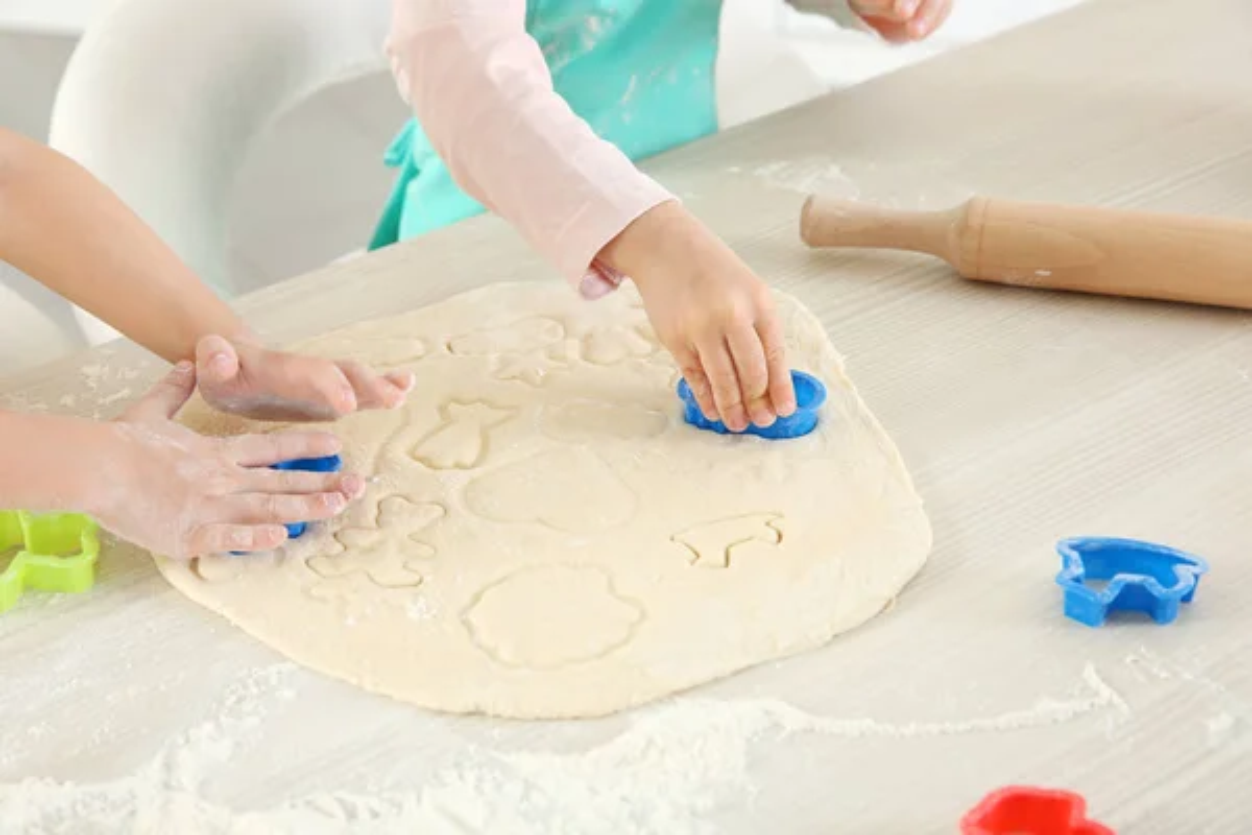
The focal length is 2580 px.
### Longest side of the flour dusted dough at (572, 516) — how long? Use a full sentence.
The estimated length of the flour dusted dough at (572, 516) is 0.36 m.

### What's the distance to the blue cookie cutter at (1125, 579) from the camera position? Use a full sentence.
The blue cookie cutter at (1125, 579) sits 1.16 m from the camera.

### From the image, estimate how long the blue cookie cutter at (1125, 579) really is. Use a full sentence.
At its longest, the blue cookie cutter at (1125, 579) measures roughly 0.06 m.

